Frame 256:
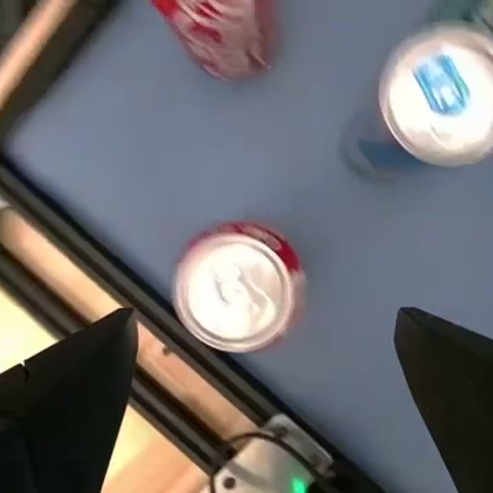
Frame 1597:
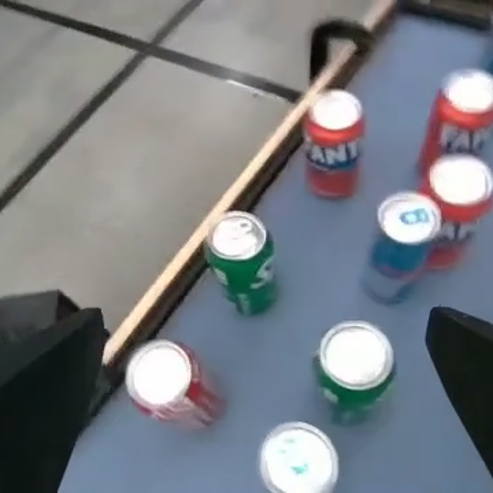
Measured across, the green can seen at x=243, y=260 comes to six centimetres.
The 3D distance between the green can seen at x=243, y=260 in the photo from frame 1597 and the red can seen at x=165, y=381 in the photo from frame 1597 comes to thirteen centimetres.
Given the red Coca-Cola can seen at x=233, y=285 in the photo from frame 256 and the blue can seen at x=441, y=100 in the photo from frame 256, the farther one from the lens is the red Coca-Cola can.
